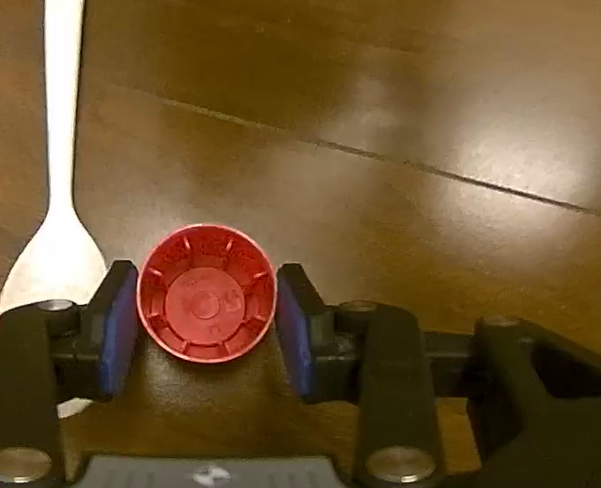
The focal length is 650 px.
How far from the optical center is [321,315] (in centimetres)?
11.2

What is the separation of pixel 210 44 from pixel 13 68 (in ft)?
0.227

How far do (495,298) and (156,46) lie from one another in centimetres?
14.3

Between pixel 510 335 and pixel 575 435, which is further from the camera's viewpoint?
pixel 510 335

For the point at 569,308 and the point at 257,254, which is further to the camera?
the point at 569,308

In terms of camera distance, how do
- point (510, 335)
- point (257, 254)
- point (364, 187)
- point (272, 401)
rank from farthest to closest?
1. point (364, 187)
2. point (272, 401)
3. point (257, 254)
4. point (510, 335)

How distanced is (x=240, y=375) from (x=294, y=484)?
130 mm

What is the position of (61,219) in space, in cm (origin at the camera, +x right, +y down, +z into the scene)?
(-7.2, -0.6, 18.7)

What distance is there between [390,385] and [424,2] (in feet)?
0.634

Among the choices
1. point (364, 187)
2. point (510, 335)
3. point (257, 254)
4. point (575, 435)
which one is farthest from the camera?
point (364, 187)

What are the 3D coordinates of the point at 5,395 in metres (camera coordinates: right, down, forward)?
(-0.035, 0.020, 0.072)

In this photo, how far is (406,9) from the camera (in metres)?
0.233

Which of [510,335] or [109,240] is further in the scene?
[109,240]

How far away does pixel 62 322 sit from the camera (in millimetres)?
100

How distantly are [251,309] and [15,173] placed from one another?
0.090 meters

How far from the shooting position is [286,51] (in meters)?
0.218

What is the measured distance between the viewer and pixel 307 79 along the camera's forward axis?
0.712 feet

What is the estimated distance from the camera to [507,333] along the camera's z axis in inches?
3.73

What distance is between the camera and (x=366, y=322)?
0.103 meters

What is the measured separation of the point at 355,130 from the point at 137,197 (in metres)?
0.075

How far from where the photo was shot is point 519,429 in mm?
73

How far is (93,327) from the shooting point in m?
0.103

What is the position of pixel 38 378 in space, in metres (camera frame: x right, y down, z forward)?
(-0.032, 0.018, 0.077)
